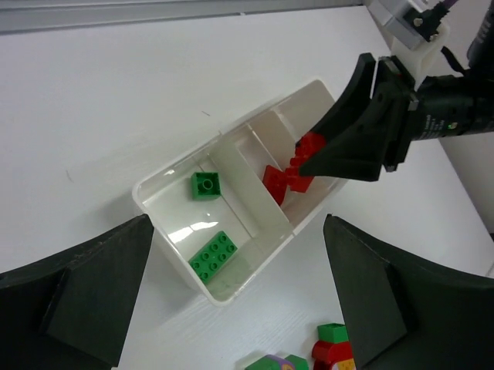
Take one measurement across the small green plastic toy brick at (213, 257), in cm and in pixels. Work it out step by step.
Physical size: about 3.2 cm
Edges: (203, 247), (221, 265)
Size in the image = sqrt((221 - 203)^2 + (265 - 247)^2) = 25 px
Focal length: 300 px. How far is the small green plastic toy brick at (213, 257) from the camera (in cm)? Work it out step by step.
Distance = focal length * physical size / size in the image = 300 * 3.2 / 25 = 38.4 cm
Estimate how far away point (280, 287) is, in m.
0.417
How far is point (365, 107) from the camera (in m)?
0.311
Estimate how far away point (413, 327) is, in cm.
7.0
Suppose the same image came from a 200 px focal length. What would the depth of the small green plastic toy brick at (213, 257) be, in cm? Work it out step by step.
Distance = focal length * physical size / size in the image = 200 * 3.2 / 25 = 25.6 cm
